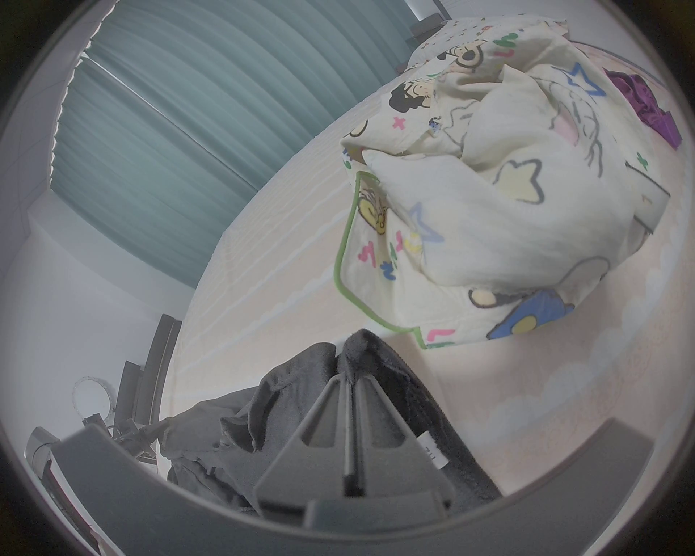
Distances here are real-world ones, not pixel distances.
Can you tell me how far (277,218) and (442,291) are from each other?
408 millimetres

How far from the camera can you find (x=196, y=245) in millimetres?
1622

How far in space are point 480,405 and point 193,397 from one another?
1.549 feet

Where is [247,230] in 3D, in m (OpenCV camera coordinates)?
(-0.328, -0.158, 0.564)

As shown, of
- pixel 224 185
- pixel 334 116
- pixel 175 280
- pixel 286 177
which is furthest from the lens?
pixel 175 280

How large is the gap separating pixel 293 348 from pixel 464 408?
0.480ft

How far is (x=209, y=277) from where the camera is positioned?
0.673m

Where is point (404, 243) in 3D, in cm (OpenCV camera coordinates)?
(2.5, -1.5, 8.0)

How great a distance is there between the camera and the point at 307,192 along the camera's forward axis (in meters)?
0.361

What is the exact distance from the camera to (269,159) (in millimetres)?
1185

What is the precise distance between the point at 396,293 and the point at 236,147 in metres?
1.604

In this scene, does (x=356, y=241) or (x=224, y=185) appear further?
(x=224, y=185)

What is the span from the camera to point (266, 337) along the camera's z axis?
20.5 cm

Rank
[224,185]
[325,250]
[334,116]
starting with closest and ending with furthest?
[325,250], [334,116], [224,185]

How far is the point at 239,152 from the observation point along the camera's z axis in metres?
1.097

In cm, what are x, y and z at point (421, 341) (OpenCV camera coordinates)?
(3.2, 2.7, 7.5)

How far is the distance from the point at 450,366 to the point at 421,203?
85 mm

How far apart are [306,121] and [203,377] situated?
1.467 metres

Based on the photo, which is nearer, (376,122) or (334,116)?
(376,122)

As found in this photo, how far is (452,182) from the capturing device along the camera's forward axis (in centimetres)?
6.2

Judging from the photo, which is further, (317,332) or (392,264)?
(317,332)

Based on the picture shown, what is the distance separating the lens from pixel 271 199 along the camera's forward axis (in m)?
0.574

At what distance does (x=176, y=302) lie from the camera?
1761 mm
